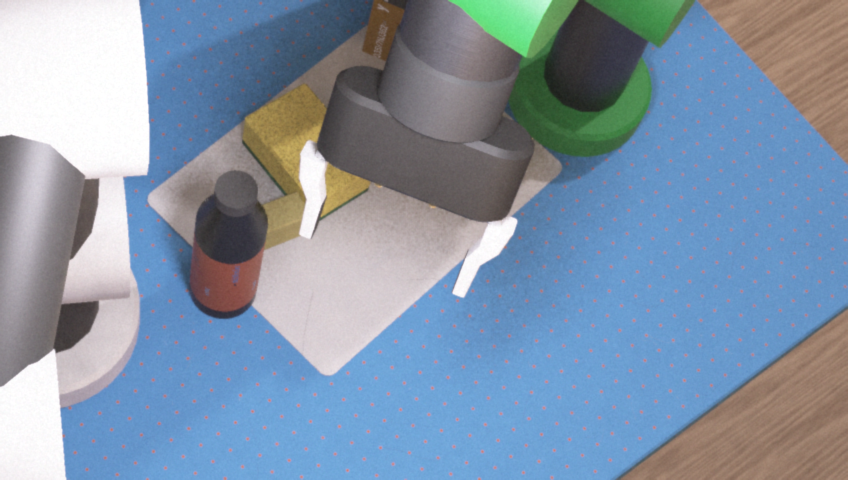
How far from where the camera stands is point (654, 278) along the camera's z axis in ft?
4.50

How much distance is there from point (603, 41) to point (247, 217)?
0.32 metres

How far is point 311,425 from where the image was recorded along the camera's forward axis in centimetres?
126.7

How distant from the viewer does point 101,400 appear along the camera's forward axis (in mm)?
1249

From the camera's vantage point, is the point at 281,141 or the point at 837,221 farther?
the point at 837,221

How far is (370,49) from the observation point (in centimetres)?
141.5

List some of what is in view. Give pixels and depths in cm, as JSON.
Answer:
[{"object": "block", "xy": [283, 219], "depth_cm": 130.3}]

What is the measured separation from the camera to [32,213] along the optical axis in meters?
0.79

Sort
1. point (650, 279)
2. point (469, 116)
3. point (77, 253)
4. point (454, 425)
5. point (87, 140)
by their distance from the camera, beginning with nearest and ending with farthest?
point (87, 140), point (469, 116), point (77, 253), point (454, 425), point (650, 279)

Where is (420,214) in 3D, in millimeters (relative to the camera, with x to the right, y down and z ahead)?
(-3, -21, 1362)

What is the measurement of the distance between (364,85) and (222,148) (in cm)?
42.0

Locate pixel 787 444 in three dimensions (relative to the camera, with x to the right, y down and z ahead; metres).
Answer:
(0.481, 0.271, 2.213)

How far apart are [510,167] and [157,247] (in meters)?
0.44

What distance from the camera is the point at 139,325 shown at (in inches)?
50.40

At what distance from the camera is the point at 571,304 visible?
1349 mm

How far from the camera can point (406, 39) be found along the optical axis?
920 millimetres

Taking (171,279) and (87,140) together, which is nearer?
(87,140)

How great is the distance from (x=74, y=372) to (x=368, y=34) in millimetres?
385
